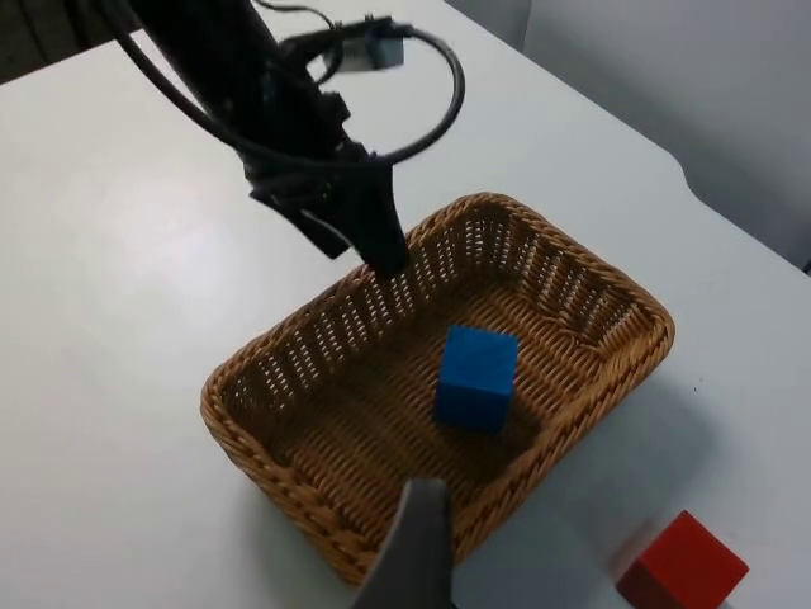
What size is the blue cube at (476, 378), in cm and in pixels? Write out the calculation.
Physical size ≈ 7.0 cm
Edges: (467, 427), (485, 331)
Apparent size = √((485 - 467)² + (427 - 331)²) = 98 px
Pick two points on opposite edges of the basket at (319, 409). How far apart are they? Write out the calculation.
Physical size ≈ 19.8 cm
Edges: (346, 276), (538, 480)
Apparent size = √((538 - 346)² + (480 - 276)²) = 280 px
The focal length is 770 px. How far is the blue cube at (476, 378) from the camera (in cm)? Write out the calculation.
Depth = focal length × physical size / apparent size = 770 × 7.0 / 98 = 55.0 cm
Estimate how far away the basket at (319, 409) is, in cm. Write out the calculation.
Depth = focal length × physical size / apparent size = 770 × 19.8 / 280 = 54.5 cm
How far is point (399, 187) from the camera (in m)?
0.709
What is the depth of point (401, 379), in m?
0.575
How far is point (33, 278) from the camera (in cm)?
62.5
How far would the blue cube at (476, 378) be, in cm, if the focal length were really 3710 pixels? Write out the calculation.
Depth = focal length × physical size / apparent size = 3710 × 7.0 / 98 = 265.0 cm
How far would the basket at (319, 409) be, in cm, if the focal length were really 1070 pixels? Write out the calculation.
Depth = focal length × physical size / apparent size = 1070 × 19.8 / 280 = 75.7 cm
